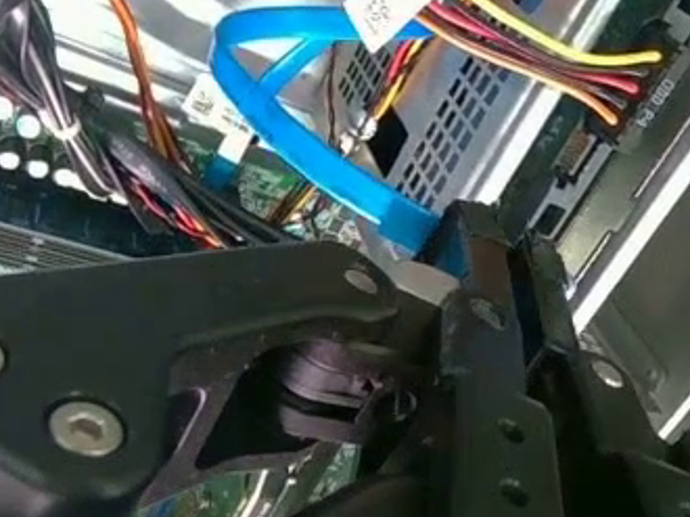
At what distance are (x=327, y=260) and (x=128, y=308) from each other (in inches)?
1.28

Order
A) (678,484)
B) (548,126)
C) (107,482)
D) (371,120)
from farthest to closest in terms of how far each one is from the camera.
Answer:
(371,120)
(548,126)
(678,484)
(107,482)

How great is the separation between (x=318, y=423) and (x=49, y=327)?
40 mm

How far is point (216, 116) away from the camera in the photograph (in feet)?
0.85

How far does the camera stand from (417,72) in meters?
0.24

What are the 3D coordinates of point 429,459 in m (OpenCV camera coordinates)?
(0.009, 0.021, 0.087)

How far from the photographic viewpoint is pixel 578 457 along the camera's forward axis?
10.7 cm

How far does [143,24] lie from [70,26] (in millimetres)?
24

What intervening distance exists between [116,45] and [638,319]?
19.8cm

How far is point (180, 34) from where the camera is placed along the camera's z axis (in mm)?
304

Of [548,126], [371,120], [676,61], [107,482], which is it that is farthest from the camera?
[371,120]

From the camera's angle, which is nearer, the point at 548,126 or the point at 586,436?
the point at 586,436

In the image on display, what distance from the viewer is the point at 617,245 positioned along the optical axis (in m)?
0.20

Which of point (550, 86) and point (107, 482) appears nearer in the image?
point (107, 482)

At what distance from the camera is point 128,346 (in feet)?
0.27

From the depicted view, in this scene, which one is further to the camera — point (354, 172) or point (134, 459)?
point (354, 172)

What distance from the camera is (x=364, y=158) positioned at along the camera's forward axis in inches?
10.23

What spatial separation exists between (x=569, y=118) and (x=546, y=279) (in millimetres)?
53

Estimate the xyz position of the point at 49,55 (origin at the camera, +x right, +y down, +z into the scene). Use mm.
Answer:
(-73, -50, 218)

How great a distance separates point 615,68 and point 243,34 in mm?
78

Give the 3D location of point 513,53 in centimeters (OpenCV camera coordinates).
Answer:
(3.4, -4.1, 16.8)

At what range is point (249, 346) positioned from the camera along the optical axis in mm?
95

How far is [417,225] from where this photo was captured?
0.16m
